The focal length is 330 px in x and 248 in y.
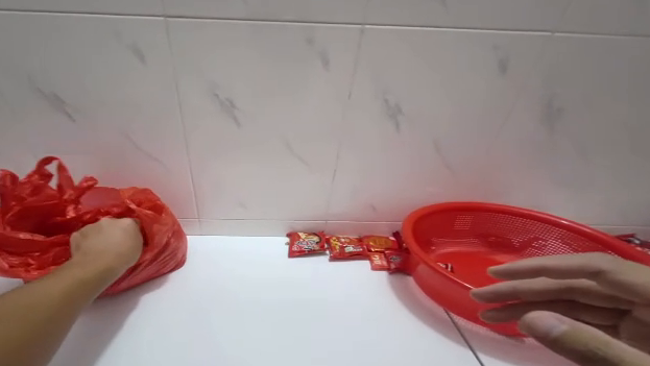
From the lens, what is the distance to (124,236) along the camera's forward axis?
1.249 feet

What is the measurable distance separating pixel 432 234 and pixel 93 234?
1.893 ft

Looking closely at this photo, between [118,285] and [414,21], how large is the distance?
60.4 cm

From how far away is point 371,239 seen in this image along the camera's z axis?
657 millimetres

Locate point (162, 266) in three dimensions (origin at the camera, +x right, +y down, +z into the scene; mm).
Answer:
(-258, 174, 475)

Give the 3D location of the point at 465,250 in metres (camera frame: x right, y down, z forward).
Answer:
(0.280, 0.185, 0.681)

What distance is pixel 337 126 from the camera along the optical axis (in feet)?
1.830

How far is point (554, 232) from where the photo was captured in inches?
26.84

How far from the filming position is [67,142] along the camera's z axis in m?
0.498

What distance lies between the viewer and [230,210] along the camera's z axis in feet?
1.984

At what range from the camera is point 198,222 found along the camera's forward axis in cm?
61.1

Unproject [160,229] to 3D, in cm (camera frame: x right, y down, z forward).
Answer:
(-22.5, 8.2, 42.0)

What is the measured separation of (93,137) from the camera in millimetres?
501

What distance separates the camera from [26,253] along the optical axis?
347 mm
